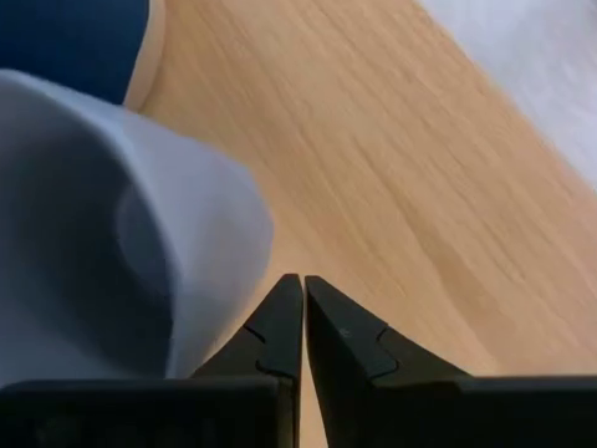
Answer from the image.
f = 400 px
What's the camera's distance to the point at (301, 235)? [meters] 0.162 meters.
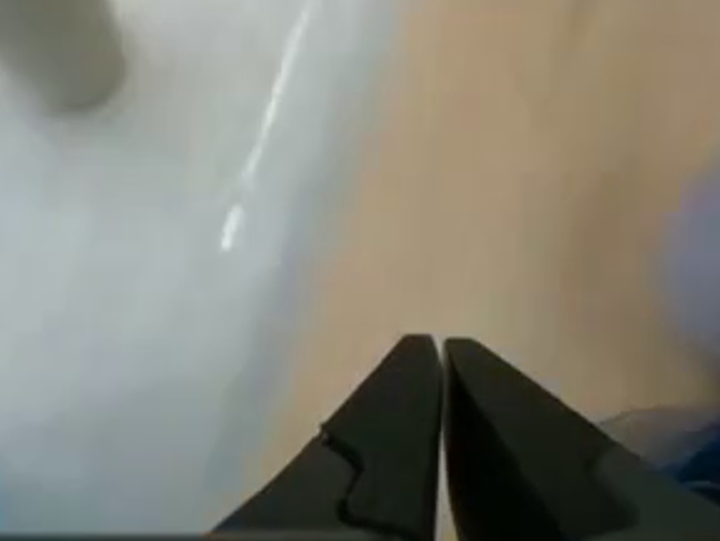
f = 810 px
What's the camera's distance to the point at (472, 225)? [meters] 0.234 meters.
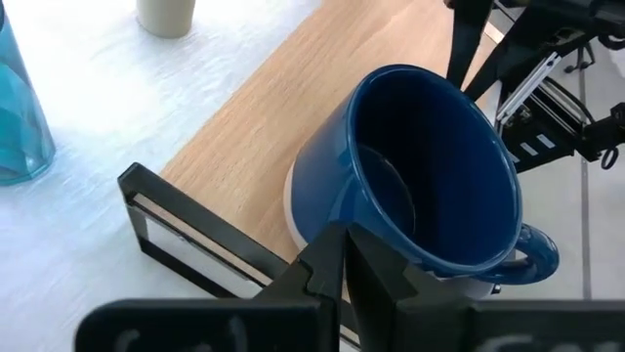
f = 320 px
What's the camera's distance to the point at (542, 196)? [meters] 2.277 meters.
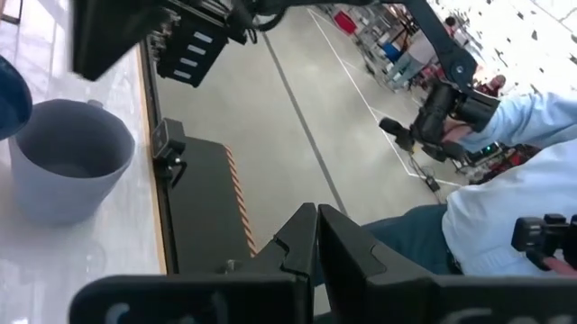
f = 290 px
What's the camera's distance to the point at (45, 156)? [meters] 0.288 meters.
